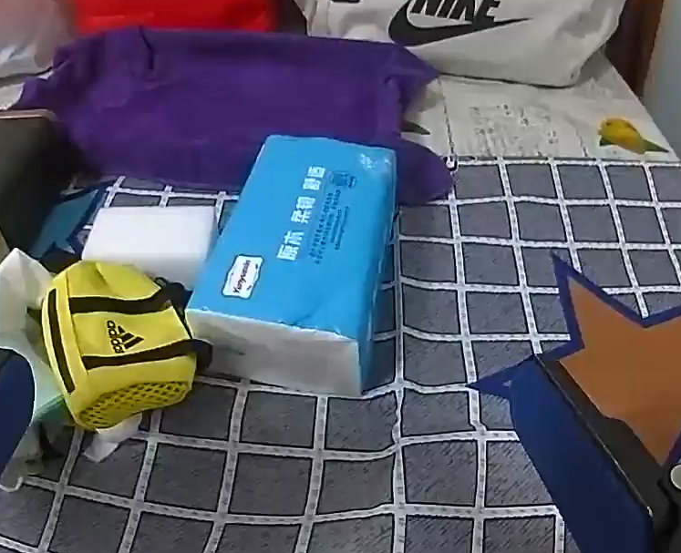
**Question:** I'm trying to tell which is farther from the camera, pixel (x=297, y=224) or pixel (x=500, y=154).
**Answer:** Pixel (x=500, y=154) is farther.

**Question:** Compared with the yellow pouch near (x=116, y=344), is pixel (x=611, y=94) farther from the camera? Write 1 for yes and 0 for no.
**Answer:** 1

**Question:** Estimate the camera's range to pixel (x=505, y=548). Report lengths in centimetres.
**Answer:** 23.6 cm from the camera.

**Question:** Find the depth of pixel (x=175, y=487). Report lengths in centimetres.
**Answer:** Roughly 25.9 cm from the viewpoint.

